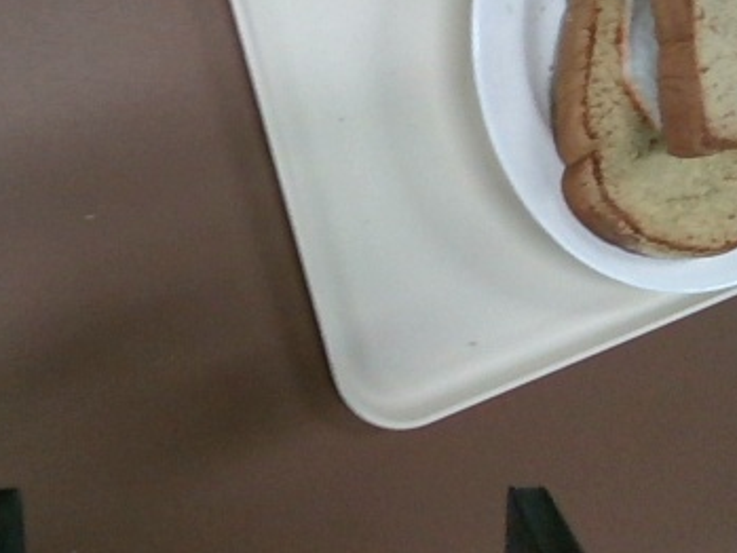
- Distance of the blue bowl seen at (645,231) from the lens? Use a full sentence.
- No blue bowl in view, so I can't say.
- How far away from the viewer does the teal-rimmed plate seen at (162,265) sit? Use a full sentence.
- I can't spot any teal-rimmed plate.
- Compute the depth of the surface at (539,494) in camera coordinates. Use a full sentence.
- The distance from the camera to the surface at (539,494) comes out to 14.8 cm.
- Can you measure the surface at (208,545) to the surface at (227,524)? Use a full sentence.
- The distance separating the surface at (208,545) and the surface at (227,524) is roughly 1.1 cm.
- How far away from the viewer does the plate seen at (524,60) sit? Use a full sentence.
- From where the picture was taken, the plate seen at (524,60) is about 35.0 cm away.
